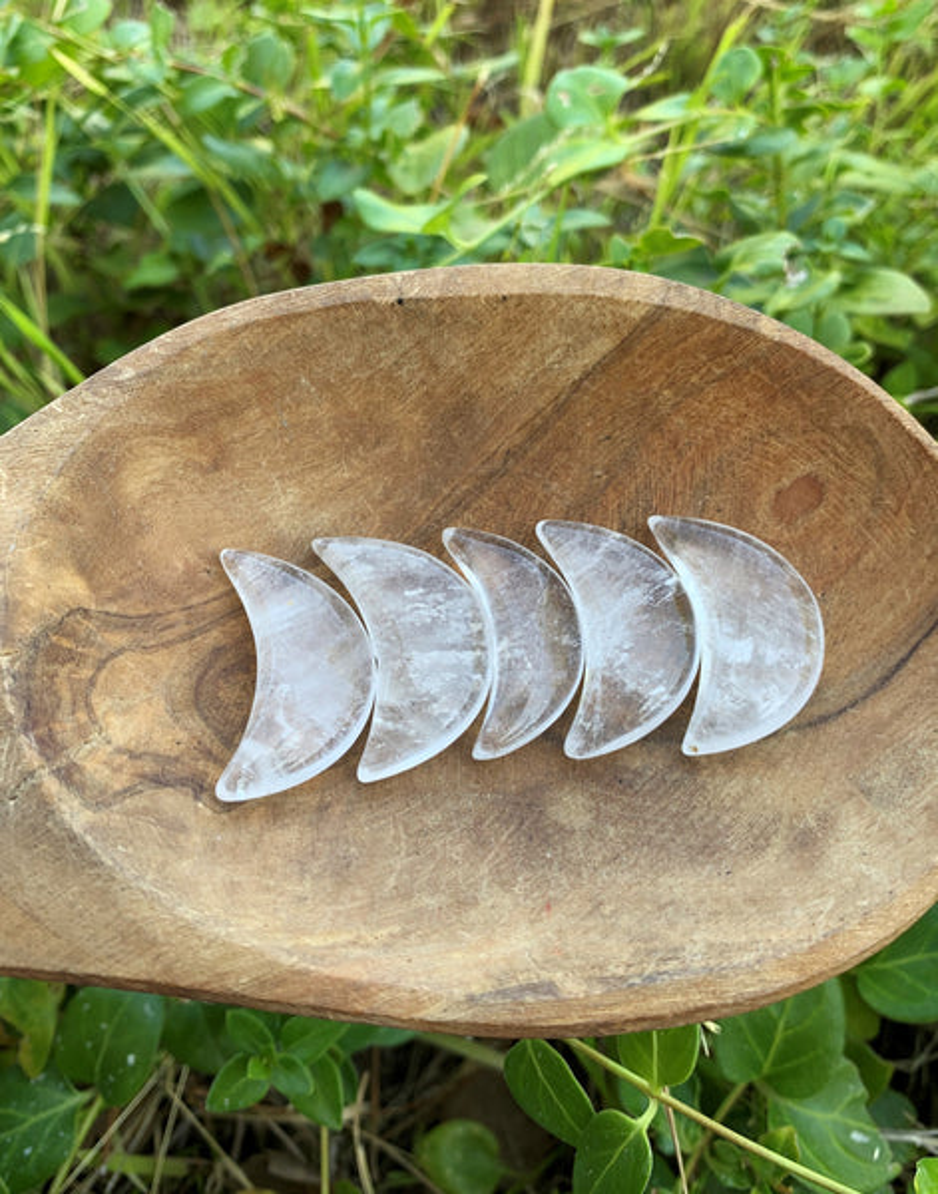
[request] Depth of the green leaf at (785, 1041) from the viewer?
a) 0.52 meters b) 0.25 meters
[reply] b) 0.25 meters
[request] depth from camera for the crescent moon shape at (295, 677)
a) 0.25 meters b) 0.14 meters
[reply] a) 0.25 meters
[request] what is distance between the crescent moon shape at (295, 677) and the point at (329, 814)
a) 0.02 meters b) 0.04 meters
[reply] a) 0.02 meters
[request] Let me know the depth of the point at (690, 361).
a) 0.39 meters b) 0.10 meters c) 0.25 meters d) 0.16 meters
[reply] c) 0.25 meters
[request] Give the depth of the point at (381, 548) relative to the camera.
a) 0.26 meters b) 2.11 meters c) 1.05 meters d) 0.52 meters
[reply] a) 0.26 meters
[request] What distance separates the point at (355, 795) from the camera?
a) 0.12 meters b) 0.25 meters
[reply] b) 0.25 meters
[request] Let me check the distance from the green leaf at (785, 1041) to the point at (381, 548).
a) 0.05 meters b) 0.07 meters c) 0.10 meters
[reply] c) 0.10 meters
